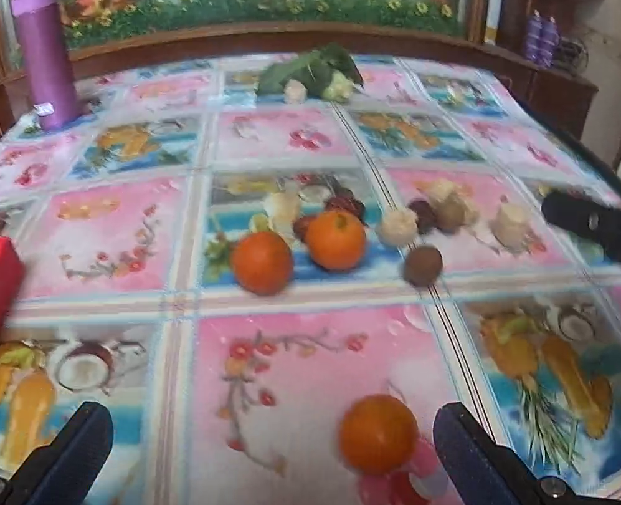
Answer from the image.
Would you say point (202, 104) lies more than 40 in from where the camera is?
no
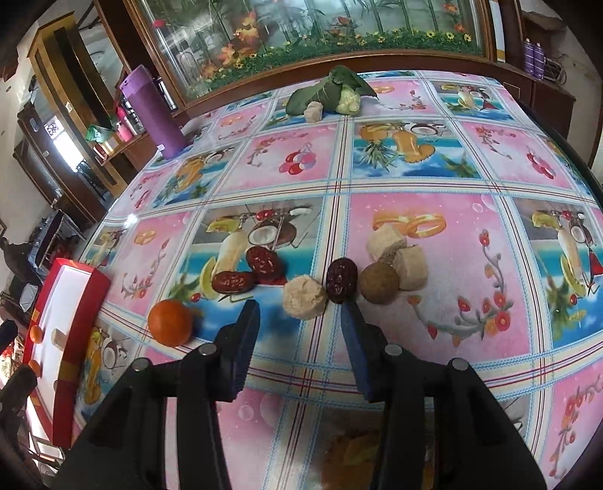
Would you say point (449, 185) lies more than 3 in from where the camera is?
yes
